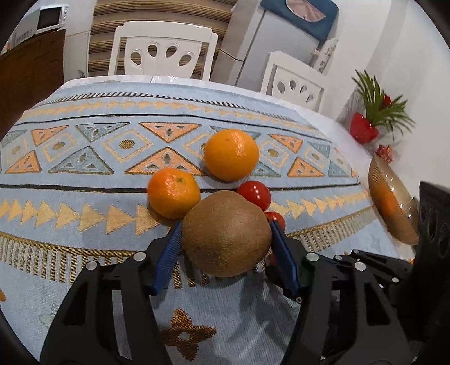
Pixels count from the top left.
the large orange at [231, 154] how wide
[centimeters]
roughly 5.9 cm
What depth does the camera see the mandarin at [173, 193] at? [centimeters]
roughly 12.5 cm
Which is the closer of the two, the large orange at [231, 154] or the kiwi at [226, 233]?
the kiwi
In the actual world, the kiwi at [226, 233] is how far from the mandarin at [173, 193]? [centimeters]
roughly 5.4 cm
